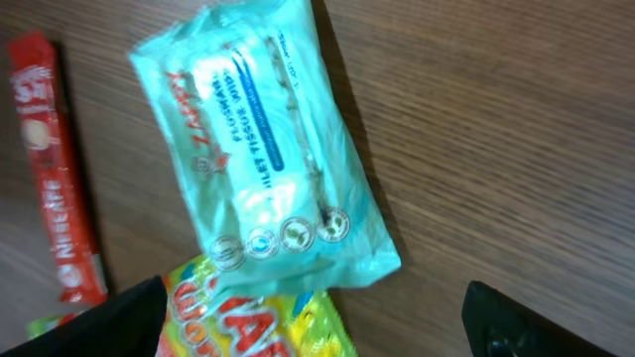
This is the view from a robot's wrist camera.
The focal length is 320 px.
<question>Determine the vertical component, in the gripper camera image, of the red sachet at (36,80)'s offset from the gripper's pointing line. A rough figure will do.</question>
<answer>up 5 cm</answer>
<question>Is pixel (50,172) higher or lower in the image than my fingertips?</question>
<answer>higher</answer>
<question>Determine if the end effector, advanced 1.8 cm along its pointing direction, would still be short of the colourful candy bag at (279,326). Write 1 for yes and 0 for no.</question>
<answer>1</answer>
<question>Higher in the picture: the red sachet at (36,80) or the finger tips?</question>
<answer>the red sachet at (36,80)</answer>
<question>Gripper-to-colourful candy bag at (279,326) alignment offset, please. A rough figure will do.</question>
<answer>left 2 cm, down 6 cm</answer>
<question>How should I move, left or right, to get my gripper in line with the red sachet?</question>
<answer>left</answer>
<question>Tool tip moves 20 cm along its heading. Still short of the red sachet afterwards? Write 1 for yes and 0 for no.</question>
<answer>0</answer>
